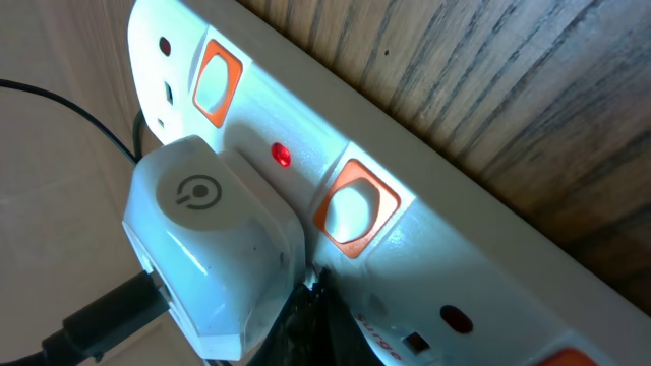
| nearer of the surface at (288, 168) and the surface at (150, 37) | surface at (288, 168) |
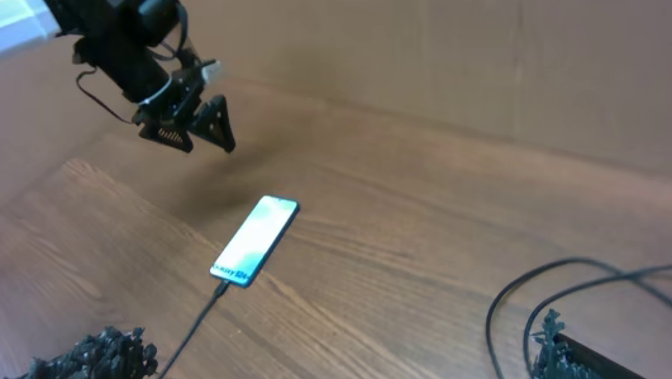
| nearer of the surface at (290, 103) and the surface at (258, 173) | surface at (258, 173) |
